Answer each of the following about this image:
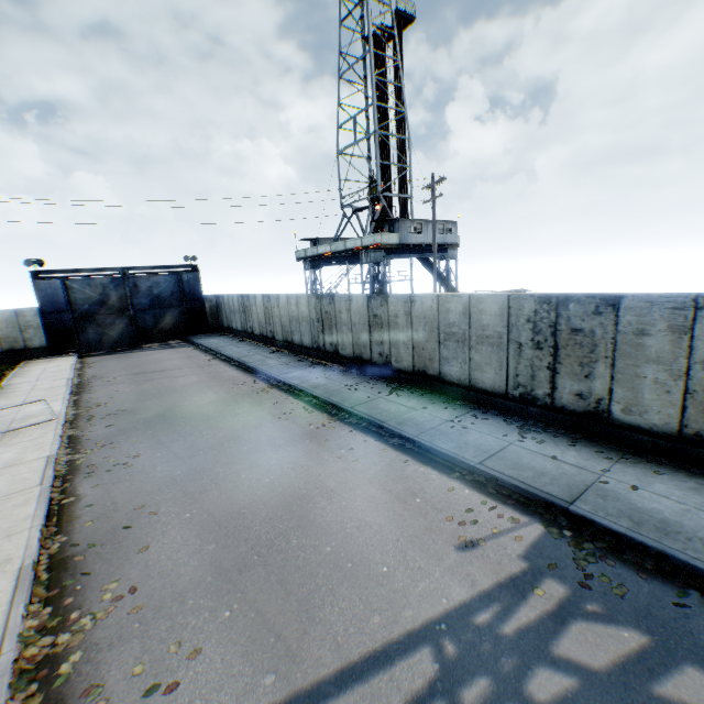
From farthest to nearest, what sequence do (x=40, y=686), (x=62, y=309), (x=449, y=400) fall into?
(x=62, y=309) > (x=449, y=400) > (x=40, y=686)

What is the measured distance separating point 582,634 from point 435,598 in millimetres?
1741

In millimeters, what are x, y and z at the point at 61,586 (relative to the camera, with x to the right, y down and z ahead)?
(-4536, 3662, 5488)

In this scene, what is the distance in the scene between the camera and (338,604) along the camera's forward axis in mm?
4855

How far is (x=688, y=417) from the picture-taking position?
6.93 metres

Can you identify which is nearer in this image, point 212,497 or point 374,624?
point 374,624

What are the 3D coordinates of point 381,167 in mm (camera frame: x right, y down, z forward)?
(2854, -18042, 34469)

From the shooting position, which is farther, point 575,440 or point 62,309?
point 62,309

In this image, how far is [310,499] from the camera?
283 inches

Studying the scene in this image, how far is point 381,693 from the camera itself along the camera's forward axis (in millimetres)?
3791

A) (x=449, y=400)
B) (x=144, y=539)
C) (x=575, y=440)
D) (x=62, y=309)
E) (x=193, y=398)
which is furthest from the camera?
(x=62, y=309)

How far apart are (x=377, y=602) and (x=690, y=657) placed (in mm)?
3536

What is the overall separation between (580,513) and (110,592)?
25.0 ft

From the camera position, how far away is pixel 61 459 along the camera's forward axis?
9.73 metres

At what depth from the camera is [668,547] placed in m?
5.16

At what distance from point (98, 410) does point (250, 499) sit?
996cm

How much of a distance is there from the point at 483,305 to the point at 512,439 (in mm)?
3787

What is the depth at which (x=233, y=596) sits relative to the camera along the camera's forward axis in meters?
5.09

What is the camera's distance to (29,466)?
9.05m

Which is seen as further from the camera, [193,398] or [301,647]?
[193,398]

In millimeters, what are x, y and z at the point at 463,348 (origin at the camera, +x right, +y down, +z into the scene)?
(3469, -120, 10938)

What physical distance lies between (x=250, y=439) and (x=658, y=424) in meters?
9.80

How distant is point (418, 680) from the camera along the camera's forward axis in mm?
3889
